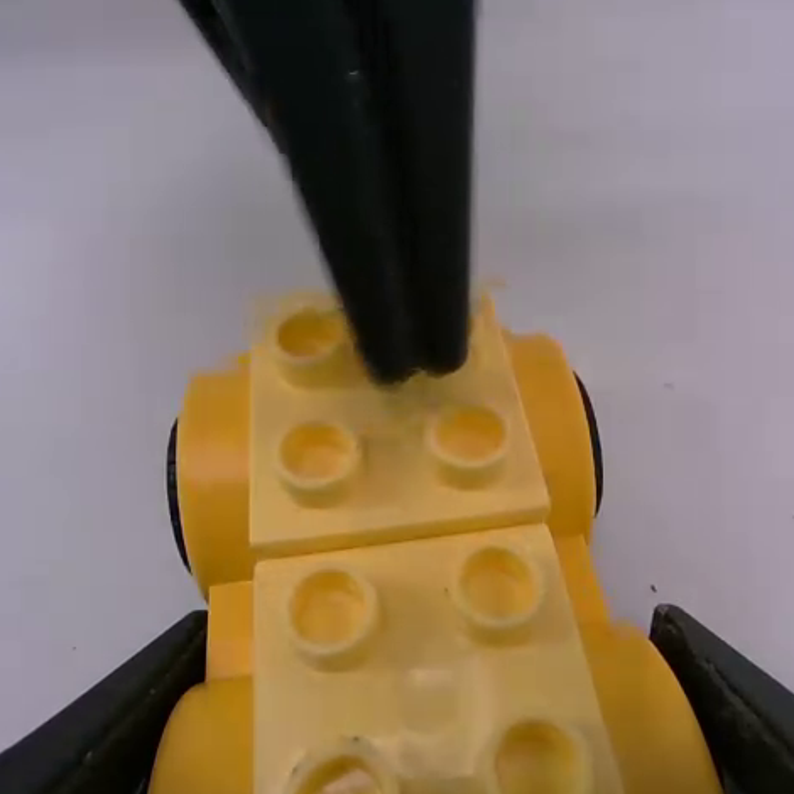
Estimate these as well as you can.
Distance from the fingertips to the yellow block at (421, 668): 0.033 m.
